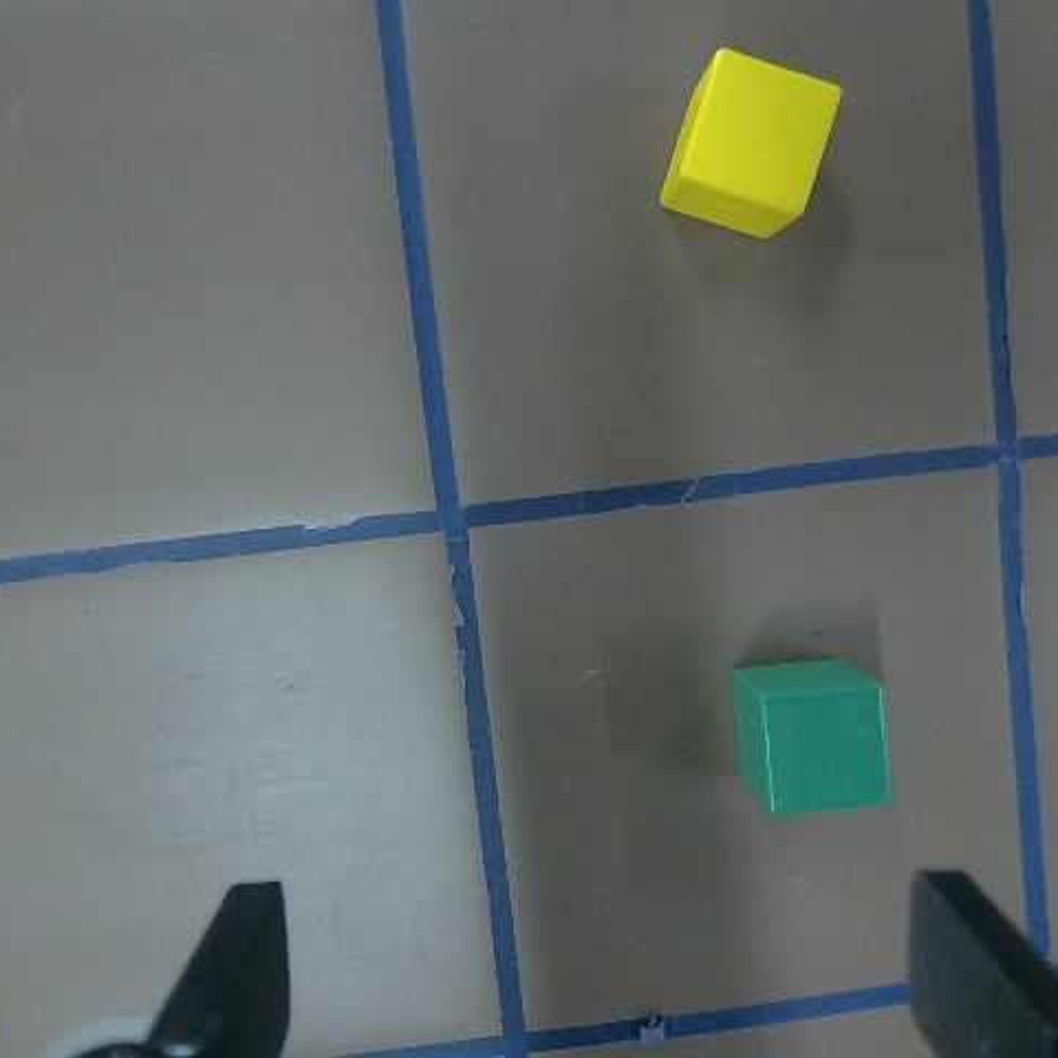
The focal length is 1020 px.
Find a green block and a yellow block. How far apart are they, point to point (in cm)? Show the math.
Green block: pixel (810, 726), depth ~ 39.7 cm
Yellow block: pixel (757, 126), depth ~ 37.8 cm
Difference across the image ~ 22.7 cm
Depth difference = 39.7 - 37.8 = 1.9 cm
Total distance = sqrt(difference across the image**2 + depth difference**2) = sqrt(22.7**2 + 1.9**2) = 22.8 cm
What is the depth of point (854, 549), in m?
0.443
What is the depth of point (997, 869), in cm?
45.8
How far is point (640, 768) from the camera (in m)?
0.449
